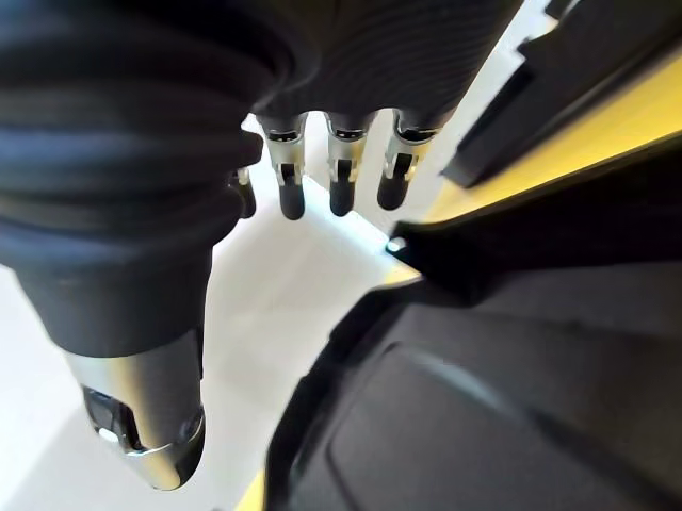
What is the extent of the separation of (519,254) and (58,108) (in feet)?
0.755

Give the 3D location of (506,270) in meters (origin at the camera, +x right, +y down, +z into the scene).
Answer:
(0.118, -0.001, 0.219)

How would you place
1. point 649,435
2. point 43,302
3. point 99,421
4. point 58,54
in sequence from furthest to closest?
point 649,435 > point 99,421 > point 43,302 > point 58,54

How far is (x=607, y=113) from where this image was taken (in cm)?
27.5

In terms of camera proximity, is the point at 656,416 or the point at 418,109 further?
the point at 656,416

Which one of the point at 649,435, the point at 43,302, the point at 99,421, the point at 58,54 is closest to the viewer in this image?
the point at 58,54

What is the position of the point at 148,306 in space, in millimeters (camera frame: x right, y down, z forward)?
(-35, 7, 67)

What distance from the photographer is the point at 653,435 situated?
0.132 meters

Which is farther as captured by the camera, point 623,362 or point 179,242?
point 623,362

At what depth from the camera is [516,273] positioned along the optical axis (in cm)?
21.4

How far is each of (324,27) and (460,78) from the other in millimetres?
43

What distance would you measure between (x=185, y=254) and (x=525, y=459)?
18.2 centimetres

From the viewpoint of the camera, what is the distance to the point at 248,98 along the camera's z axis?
57mm

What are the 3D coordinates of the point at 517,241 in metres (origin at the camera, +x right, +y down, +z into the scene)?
(0.119, -0.019, 0.209)

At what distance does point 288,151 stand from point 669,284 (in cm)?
18.5

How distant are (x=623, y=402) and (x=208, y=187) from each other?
187mm

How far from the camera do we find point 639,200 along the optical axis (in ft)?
0.512

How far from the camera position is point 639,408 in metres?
0.140

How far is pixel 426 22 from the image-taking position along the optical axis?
0.065 m

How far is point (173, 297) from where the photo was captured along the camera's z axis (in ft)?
0.229

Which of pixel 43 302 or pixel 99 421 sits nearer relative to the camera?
pixel 43 302

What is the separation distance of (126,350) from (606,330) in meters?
0.201

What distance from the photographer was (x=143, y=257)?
59mm
